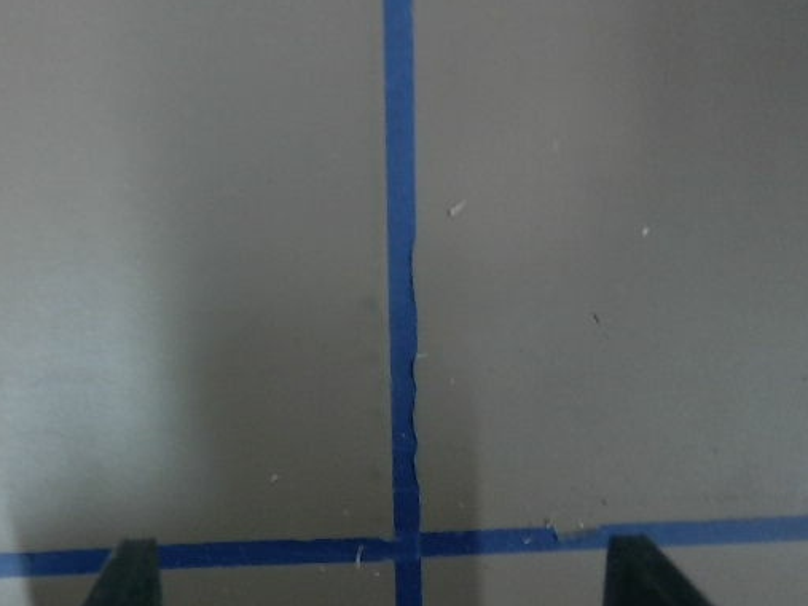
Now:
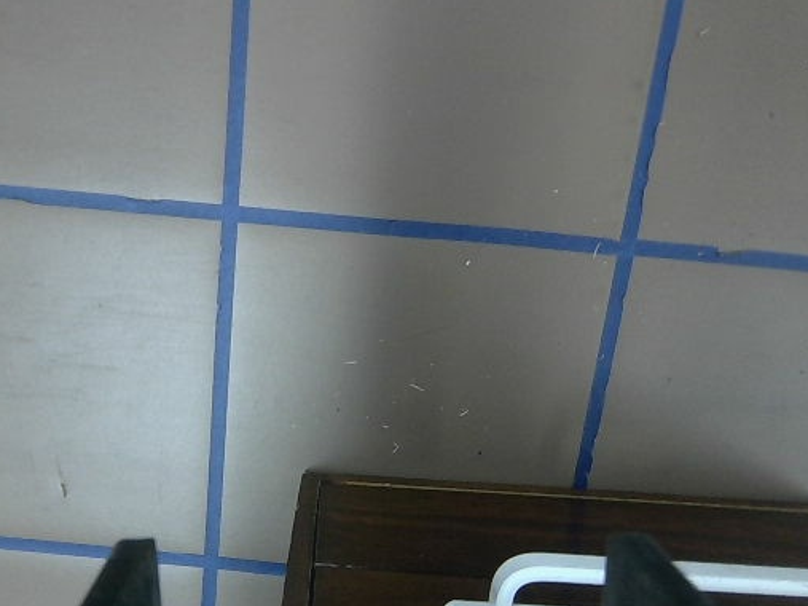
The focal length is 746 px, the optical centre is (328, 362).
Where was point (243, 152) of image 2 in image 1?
out of view
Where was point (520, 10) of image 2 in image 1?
[153, 212]
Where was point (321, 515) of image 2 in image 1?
out of view
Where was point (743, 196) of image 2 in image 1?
[578, 446]
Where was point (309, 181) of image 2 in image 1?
out of view
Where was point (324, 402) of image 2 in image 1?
out of view
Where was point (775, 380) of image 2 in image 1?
out of view
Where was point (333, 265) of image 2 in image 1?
out of view
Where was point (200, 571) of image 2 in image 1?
out of view
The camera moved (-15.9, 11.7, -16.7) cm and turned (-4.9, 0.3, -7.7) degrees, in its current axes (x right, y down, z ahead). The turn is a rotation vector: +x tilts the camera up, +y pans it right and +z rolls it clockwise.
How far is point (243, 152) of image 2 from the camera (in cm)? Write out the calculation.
Match in image 1: out of view, so can't triangulate
Estimated depth: about 44.0 cm
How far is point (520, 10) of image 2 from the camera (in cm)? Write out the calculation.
Match in image 1: (153, 212)
Lens distortion: small
With the camera's turn undone = (153, 212) rotated by (4.9, -0.3, 7.7) degrees = (171, 121)
Shift in x = 171 - 520 = -349 px
Pixels from centre = 171 - 328 = -157 px
Depth = (focal length * move right - pixels from centre * move ahead) / shift = (746 * (-15.9) - (-157) * (-16.7)) / (-349) = (-11861.4 - 2621.9) / (-349) = -14483.3 / (-349) = 41.5 cm
